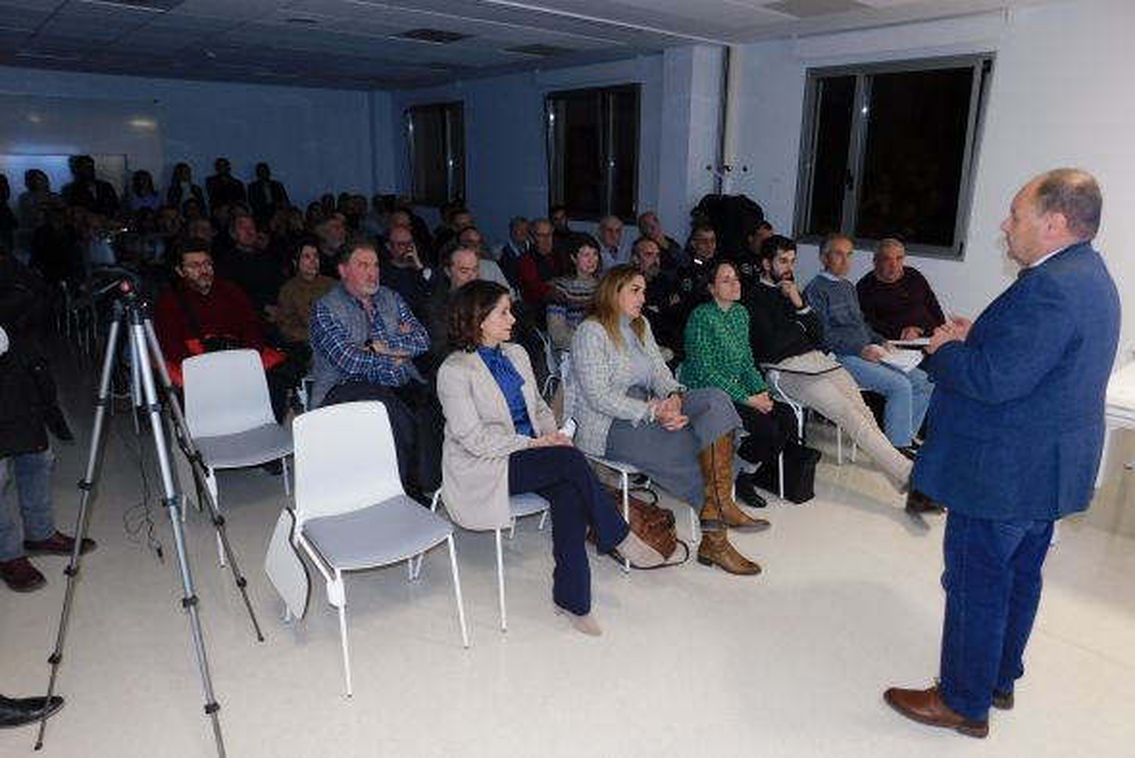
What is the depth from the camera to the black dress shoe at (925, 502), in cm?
386.5
